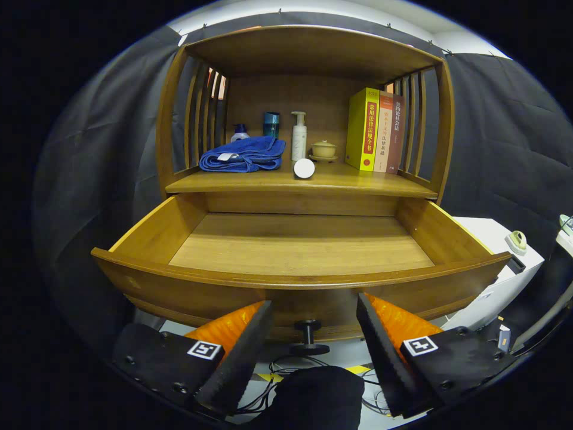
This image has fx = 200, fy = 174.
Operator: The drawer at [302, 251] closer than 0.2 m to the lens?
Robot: No.
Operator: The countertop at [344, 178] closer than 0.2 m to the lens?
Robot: No.
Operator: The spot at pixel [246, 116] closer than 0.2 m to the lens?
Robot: No.
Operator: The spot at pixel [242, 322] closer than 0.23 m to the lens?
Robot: Yes.
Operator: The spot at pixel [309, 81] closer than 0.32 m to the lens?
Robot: No.
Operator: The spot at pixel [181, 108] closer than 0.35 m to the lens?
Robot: No.
